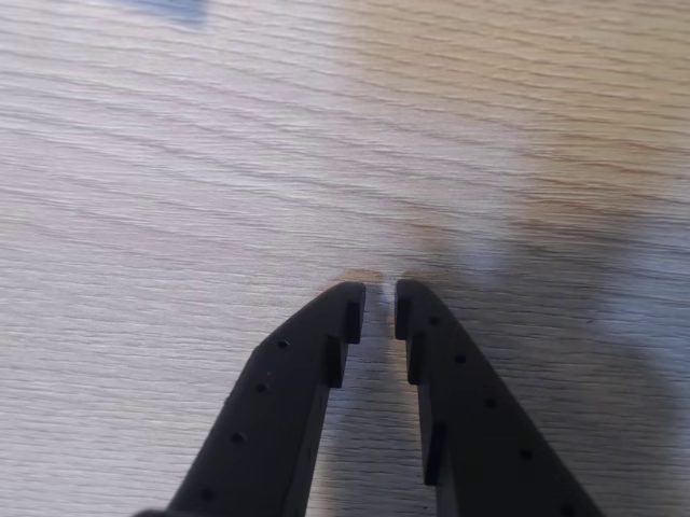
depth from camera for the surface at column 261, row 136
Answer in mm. That's 93 mm.
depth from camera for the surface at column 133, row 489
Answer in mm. That's 114 mm.
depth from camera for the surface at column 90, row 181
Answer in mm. That's 95 mm.
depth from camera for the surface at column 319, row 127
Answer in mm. That's 93 mm.
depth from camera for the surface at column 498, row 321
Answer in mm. That's 104 mm.
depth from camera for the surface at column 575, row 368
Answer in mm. That's 106 mm.
